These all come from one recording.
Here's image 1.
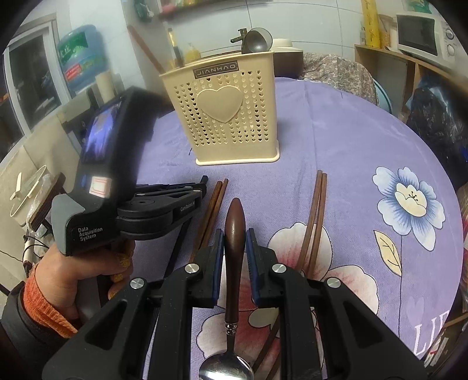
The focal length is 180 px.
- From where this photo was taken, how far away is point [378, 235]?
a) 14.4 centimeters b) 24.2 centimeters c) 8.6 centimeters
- a
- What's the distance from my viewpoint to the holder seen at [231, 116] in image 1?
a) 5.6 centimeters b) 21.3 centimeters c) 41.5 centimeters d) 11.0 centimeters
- b
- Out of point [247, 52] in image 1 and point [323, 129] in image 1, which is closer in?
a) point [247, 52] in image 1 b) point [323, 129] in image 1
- a
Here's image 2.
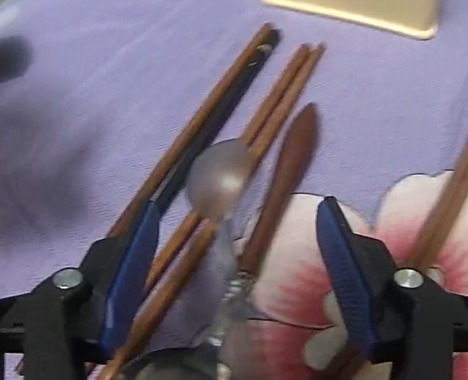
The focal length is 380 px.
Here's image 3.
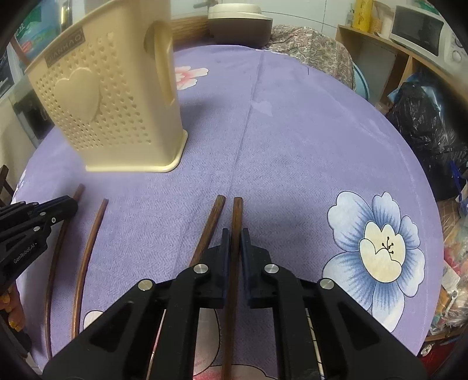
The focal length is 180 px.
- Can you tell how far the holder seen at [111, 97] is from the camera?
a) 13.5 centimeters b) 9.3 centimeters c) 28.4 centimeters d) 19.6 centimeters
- b
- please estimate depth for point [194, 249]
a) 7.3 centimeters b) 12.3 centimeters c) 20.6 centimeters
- b
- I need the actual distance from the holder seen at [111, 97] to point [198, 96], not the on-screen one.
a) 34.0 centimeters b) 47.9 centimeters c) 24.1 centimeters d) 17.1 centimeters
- d
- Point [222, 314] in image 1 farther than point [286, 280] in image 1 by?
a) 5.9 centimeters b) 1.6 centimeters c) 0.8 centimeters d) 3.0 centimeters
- a
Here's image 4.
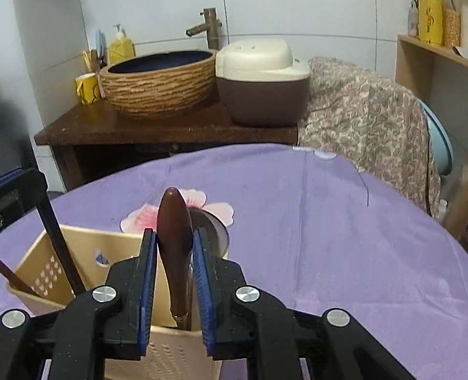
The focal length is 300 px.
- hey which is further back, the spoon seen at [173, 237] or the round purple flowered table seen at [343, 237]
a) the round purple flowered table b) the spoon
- a
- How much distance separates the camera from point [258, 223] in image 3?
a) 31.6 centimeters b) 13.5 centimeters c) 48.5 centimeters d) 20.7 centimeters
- b
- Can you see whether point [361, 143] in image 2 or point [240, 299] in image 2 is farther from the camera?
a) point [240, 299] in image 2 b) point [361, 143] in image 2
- b
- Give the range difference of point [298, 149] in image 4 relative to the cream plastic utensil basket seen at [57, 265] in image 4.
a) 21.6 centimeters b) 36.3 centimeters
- b
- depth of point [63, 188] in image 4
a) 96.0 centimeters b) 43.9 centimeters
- a
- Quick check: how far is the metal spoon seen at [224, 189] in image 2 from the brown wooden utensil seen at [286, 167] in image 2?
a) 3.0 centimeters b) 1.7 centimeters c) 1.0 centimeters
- a
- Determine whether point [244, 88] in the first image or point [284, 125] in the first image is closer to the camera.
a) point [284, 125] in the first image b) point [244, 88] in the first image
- b
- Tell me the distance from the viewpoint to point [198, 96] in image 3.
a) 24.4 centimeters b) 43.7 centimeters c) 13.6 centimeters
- a
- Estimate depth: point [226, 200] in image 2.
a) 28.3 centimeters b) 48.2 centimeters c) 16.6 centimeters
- c
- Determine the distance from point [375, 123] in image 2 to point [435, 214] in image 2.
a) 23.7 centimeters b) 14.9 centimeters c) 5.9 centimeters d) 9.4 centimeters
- c
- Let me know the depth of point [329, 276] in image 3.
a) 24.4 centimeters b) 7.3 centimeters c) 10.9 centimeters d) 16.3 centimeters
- c
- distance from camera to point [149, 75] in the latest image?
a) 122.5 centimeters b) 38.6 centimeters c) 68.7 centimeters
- c
